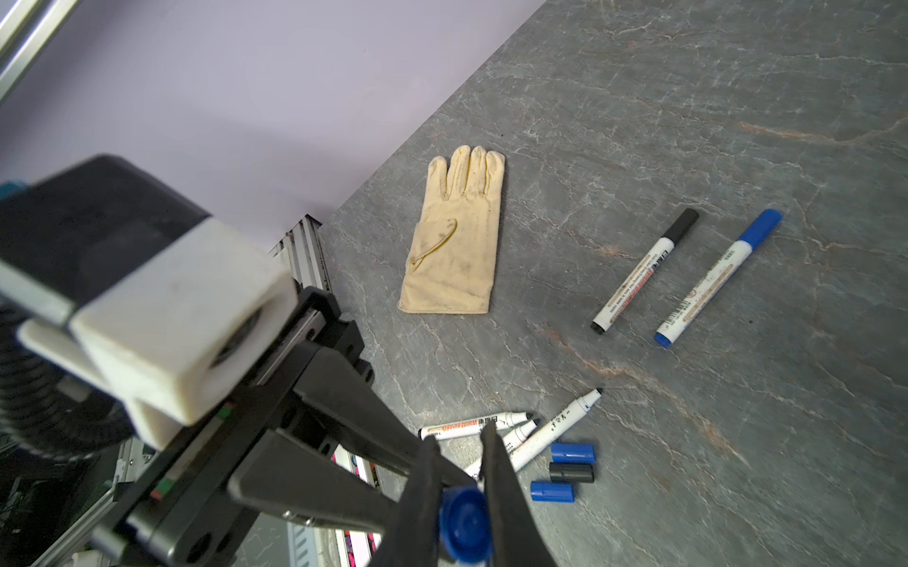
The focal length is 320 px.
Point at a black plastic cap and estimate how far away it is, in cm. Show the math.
Position in the image: (688, 217)
Edge pixels: (670, 239), (695, 210)
Size in the image = √((695 − 670)² + (239 − 210)²) = 38 px
Real size ≈ 3.3 cm
Depth = focal length × real size / size in the image = 320 × 3.3 / 38 = 27.8 cm
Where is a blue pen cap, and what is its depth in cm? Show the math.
Position in the image: (761, 227)
Edge pixels: (747, 243), (776, 210)
Size in the image = √((776 − 747)² + (243 − 210)²) = 44 px
Real size ≈ 3.4 cm
Depth = focal length × real size / size in the image = 320 × 3.4 / 44 = 24.7 cm
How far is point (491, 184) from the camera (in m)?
0.427
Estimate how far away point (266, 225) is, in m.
0.639
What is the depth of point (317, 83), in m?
0.513
